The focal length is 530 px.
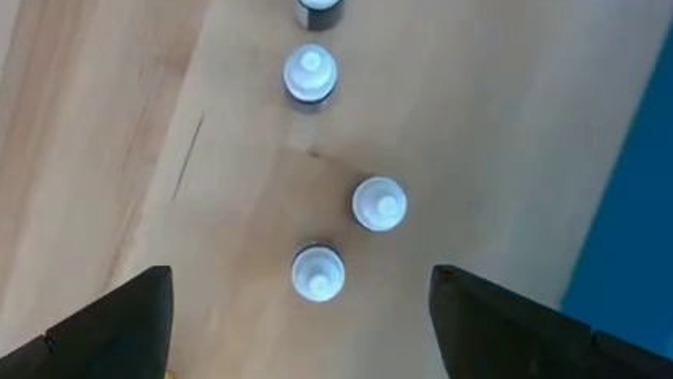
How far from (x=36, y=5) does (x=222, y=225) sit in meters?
0.118

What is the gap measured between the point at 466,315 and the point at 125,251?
153 millimetres

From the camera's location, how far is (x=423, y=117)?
210 millimetres

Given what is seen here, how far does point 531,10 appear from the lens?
213 mm

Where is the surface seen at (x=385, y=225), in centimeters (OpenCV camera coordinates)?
(1.5, 1.2, 17.0)

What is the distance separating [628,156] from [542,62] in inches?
1.82

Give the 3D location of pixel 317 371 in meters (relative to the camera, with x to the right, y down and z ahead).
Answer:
(-0.008, 0.072, 0.207)

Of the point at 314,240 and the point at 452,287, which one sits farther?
the point at 314,240

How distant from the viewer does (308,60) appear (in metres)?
0.162

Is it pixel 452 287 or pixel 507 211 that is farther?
pixel 507 211

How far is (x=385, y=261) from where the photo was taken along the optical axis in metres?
0.209

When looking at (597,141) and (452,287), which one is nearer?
(452,287)

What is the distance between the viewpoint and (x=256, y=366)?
20.6 cm

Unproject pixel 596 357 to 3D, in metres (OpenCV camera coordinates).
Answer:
(0.033, 0.022, 0.072)

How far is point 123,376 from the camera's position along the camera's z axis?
7.3 centimetres

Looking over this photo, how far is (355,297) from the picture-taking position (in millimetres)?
208

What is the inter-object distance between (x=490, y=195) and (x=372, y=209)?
0.209ft

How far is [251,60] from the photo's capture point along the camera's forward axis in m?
0.207

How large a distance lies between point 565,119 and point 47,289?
0.215m

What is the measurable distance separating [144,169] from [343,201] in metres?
0.080

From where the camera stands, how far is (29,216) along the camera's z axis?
0.201 m
